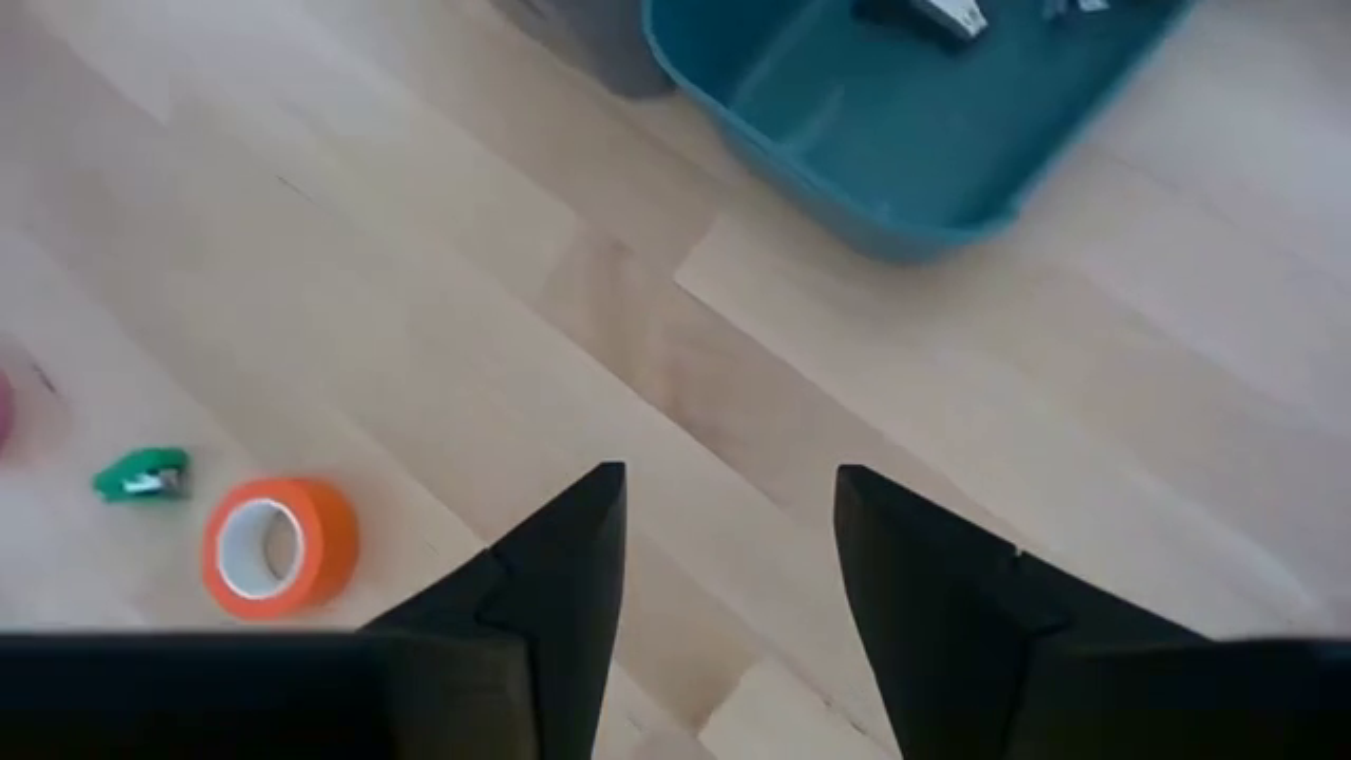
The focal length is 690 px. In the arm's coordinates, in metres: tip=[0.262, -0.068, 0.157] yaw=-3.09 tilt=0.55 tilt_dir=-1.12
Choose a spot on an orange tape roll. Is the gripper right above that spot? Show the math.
Orange tape roll: at (256, 594)
Spot straight below the gripper: (798, 484)
Error right in the picture: about -0.229 m
Error up in the picture: about -0.047 m
Picture right, in the arm's axes = (cos(yaw), sin(yaw)) = (cos(-3.09), sin(-3.09)) = (-0.999, -0.052)
Picture up, in the arm's axes = (-sin(yaw), cos(yaw)) = (0.052, -0.999)
Move = error right * picture right + error up * picture up = -0.229 * (-0.999, -0.052) + (-0.047) * (0.052, -0.999) = (0.226, 0.059) m
New position = tip + move = (0.262, -0.068) + (0.226, 0.059) = (0.488, -0.009) m
Length of the move = sqrt(0.226^2 + 0.059^2) = 0.234 m
Lined up (within 0.02 m)? 0.234 >= 0.02, so no
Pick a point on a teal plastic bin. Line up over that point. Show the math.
Teal plastic bin: at (902, 134)
Spot straight below the gripper: (798, 484)
Error right in the picture: about 0.046 m
Error up in the picture: about 0.142 m
Picture right, in the arm's axes = (cos(yaw), sin(yaw)) = (cos(-3.09), sin(-3.09)) = (-0.999, -0.052)
Picture up, in the arm's axes = (-sin(yaw), cos(yaw)) = (0.052, -0.999)
Move = error right * picture right + error up * picture up = 0.046 * (-0.999, -0.052) + 0.142 * (0.052, -0.999) = (-0.039, -0.144) m
New position = tip + move = (0.262, -0.068) + (-0.039, -0.144) = (0.223, -0.212) m
Length of the move = sqrt((-0.039)^2 + (-0.144)^2) = 0.149 m
Already lined up (within 0.02 m)? 0.149 >= 0.02, so no
